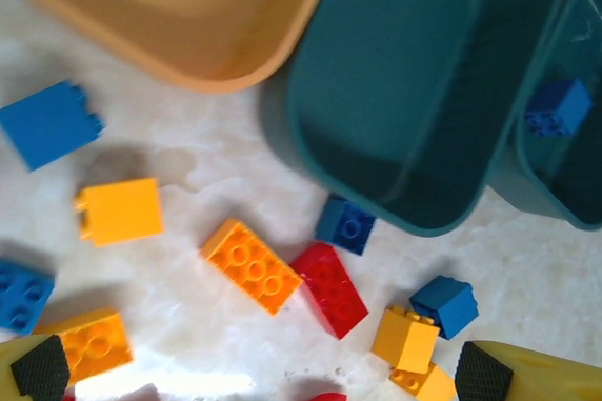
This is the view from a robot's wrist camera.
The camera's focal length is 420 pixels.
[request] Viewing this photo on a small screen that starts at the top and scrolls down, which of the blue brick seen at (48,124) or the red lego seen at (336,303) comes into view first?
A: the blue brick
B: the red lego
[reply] A
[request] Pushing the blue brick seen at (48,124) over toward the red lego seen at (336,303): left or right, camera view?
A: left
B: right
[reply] B
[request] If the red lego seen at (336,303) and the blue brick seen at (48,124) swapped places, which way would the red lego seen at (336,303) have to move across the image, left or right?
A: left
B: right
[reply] A
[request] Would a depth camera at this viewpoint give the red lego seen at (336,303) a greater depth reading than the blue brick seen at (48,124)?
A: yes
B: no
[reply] A
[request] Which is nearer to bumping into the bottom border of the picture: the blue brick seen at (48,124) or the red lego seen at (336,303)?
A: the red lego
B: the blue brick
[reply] A
